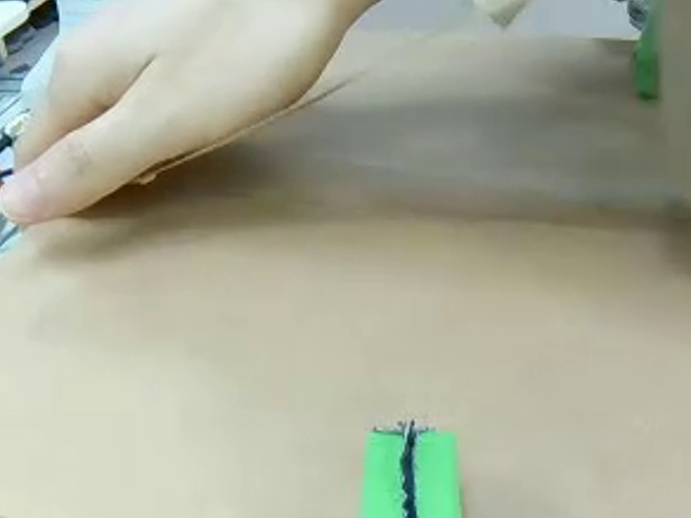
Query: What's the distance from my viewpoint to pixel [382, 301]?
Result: ~21.7cm
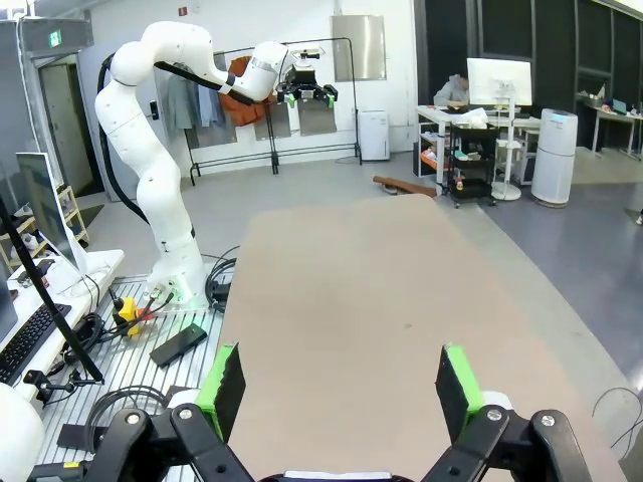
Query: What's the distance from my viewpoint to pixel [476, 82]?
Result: ~262.8cm
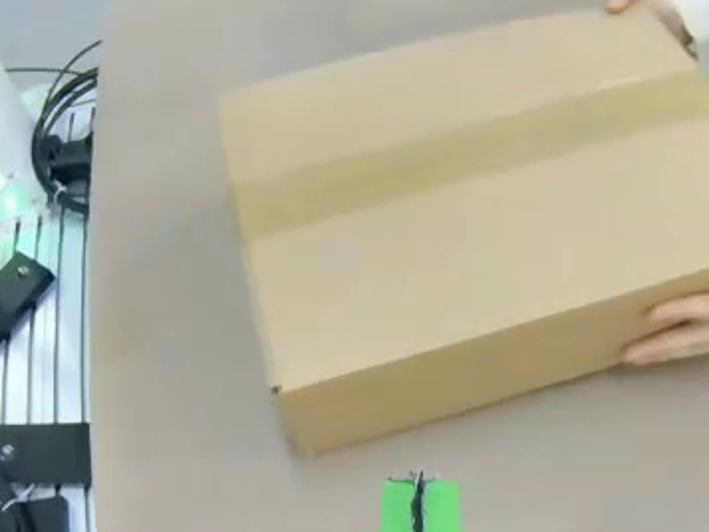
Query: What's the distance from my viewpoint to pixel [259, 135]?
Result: ~50.0cm
